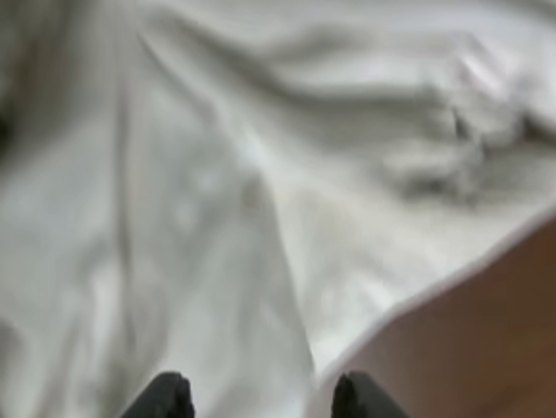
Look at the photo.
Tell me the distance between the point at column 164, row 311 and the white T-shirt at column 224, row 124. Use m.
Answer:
0.055 metres
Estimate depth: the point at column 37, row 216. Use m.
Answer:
0.158 metres
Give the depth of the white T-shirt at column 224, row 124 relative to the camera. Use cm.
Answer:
16.1 centimetres
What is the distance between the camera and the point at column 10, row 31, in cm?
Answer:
14.1 centimetres
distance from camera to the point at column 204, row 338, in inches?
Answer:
7.1 inches
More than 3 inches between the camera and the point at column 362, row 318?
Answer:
Yes
